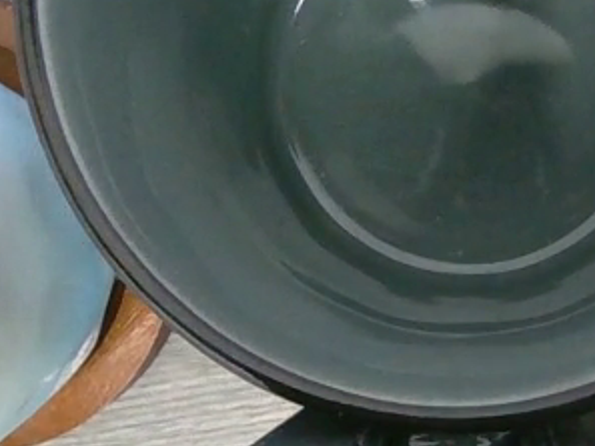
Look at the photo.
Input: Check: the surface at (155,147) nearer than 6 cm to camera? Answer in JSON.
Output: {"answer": false}
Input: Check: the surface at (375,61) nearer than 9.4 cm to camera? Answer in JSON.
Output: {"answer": false}
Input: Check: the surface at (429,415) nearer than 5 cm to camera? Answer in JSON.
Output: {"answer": false}
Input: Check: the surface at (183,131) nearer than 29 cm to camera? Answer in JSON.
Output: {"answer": true}
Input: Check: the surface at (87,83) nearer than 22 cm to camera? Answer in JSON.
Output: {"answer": true}
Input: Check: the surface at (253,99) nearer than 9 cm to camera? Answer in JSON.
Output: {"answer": false}
